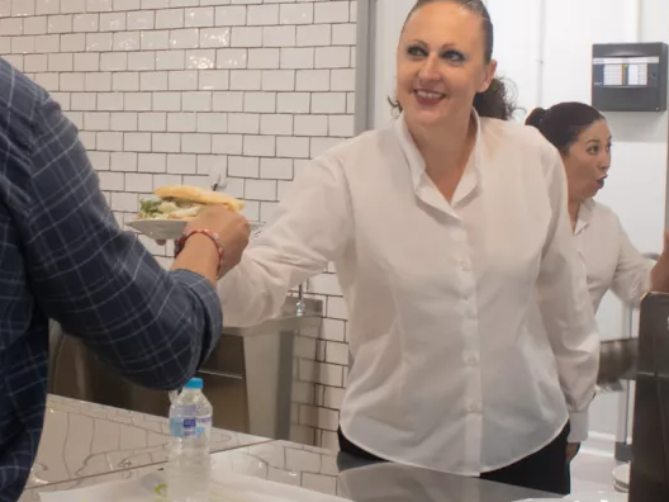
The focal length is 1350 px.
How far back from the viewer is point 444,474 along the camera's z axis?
2.33m

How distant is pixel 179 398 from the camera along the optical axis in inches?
87.2

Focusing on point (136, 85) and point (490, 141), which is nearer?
point (490, 141)

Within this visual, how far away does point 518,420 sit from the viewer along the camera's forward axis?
2.75m

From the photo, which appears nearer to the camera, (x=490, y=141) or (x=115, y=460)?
(x=115, y=460)

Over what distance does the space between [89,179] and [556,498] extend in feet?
2.21

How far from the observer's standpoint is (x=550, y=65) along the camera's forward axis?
22.7ft

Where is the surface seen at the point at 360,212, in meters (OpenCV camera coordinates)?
(0.05, -0.08, 2.71)

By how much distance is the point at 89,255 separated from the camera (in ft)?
4.50

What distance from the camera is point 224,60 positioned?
5.64m

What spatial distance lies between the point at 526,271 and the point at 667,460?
4.35 feet

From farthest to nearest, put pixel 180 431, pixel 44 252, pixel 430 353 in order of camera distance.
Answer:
pixel 430 353
pixel 180 431
pixel 44 252

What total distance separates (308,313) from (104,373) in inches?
34.2

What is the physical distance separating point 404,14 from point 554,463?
230 centimetres

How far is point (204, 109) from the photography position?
18.7 ft

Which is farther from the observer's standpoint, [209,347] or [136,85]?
[136,85]

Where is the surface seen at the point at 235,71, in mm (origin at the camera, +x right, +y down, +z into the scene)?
(-417, -752, 5615)

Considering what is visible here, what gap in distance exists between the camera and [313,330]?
540 cm

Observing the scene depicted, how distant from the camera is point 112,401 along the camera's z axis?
555 cm

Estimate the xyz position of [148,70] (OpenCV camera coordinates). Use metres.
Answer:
(-0.82, -0.80, 5.89)

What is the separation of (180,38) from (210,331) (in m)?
4.36

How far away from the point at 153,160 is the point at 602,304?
221 centimetres

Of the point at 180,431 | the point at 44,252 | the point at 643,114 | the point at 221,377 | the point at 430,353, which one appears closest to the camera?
the point at 44,252
